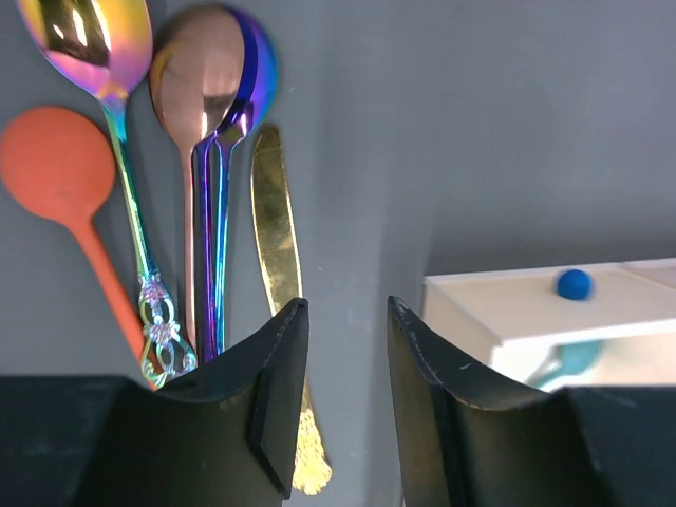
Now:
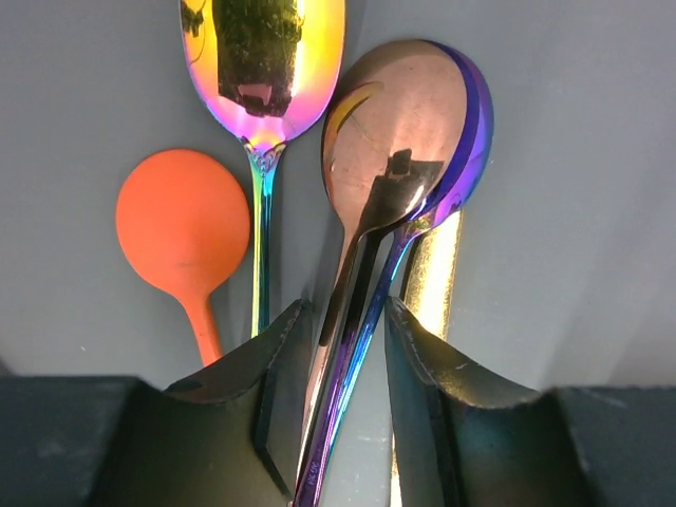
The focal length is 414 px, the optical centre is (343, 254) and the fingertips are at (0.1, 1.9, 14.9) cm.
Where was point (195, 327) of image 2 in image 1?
[84, 245]
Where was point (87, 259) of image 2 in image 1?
out of view
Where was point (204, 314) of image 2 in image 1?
[90, 234]
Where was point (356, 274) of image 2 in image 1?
[200, 180]
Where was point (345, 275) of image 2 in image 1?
[189, 181]
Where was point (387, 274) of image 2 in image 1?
[223, 178]
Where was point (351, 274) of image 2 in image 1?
[193, 179]
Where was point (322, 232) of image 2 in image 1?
[168, 153]
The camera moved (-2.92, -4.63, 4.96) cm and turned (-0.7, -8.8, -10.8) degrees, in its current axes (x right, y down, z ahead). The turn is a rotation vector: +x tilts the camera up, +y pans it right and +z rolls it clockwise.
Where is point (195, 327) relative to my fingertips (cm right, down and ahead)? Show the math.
In image 1: (84, 245)
Lens distortion: small
Corrected for the turn = (84, 245) rotated by (0.7, 8.8, 10.8) degrees = (171, 202)
Parallax in y = 202 - 327 = -125 px
Pixels from centre = 202 - 254 = -52 px
Depth = (focal length · move down - pixels from centre · move ahead) / parallax = (414 · (-4.63) - (-52) · 4.96) / (-125) = (-1916.82 - (-257.92)) / (-125) = -1658.9 / (-125) = 13.3 cm
Right of the camera = (x - centre x) · depth / focal length = (195 - 343) · 13.3 / 414 = -4.8 cm
Down from the camera = (y - centre y) · depth / focal length = (327 - 254) · 13.3 / 414 = 2.3 cm
From the fingertips = (right, down, depth) - fingertips = (-4.8, 2.3, 13.3) - (0.1, 1.9, 14.9) = (-4.9, 0.4, -1.6) cm
If I closed now, would that point be between the fingertips? maybe
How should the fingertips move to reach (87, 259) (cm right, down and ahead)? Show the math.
In image 1: out of view, so can't triangulate
Depth ≈ 13.7 cm
Right of the camera = (x - centre x) · depth / focal length = (87 - 343) · 13.7 / 414 = -8.5 cm
Down from the camera = (y - centre y) · depth / focal length = (259 - 254) · 13.7 / 414 = 0.2 cm
From the fingertips = (right, down, depth) - fingertips = (-8.5, 0.2, 13.7) - (0.1, 1.9, 14.9) = (-8.6, -1.7, -1.2) cm
If I closed now, would that point be between the fingertips? no
